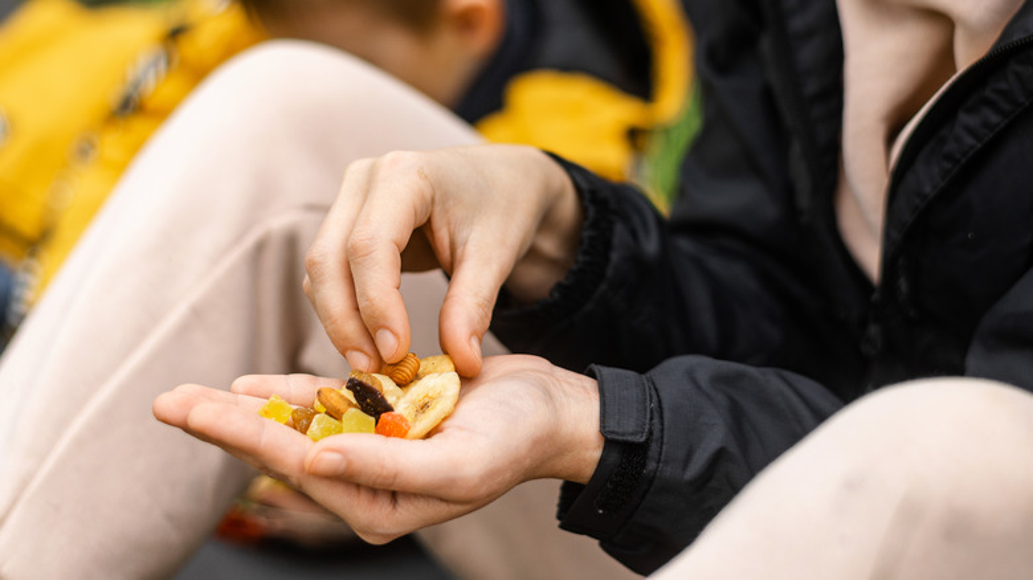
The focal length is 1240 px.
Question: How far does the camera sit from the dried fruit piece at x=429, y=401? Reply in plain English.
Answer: About 50.8 centimetres.

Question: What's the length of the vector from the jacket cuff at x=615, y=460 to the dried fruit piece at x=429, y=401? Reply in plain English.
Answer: 8.0 centimetres or so.

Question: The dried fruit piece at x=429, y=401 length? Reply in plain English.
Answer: I'd say 3.3 centimetres.

